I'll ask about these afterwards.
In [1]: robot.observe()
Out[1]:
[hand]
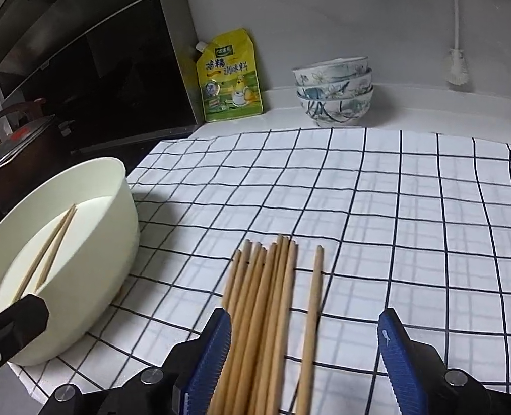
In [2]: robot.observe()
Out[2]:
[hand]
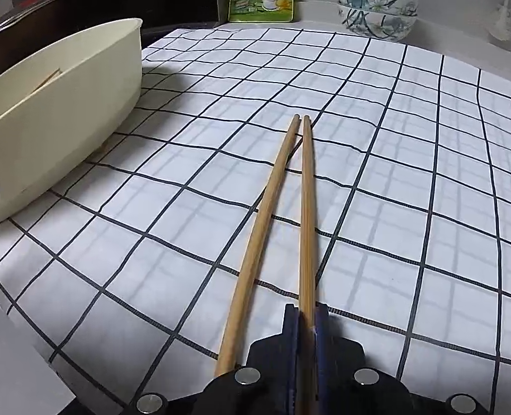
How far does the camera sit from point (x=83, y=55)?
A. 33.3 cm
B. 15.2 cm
A
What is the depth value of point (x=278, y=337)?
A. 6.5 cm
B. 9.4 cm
B
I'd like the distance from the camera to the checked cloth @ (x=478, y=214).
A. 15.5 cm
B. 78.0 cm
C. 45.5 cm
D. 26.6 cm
A
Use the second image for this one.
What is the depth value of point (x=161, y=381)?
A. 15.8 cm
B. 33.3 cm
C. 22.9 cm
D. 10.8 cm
D
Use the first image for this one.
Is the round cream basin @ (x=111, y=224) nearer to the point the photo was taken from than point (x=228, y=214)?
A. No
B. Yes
B
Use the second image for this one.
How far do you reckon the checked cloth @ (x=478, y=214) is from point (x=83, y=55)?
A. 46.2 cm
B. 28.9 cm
A
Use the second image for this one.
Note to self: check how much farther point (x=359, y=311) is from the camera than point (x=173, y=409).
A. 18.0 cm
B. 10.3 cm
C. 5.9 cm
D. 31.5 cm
C
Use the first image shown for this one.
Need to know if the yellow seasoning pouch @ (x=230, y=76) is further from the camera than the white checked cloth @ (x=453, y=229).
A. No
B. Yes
B
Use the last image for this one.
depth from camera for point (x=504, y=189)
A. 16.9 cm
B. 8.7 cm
A
